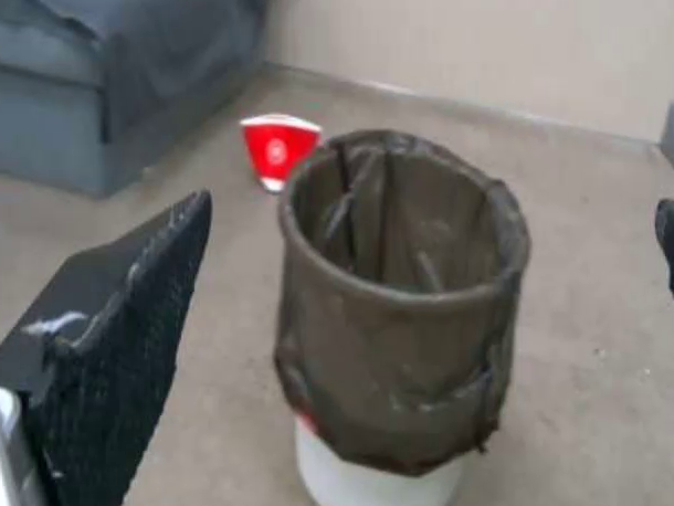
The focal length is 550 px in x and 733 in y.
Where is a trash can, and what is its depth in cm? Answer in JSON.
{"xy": [399, 327], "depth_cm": 44.6}
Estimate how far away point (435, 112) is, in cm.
152.1
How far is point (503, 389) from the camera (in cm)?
53.5
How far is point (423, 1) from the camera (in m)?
1.513
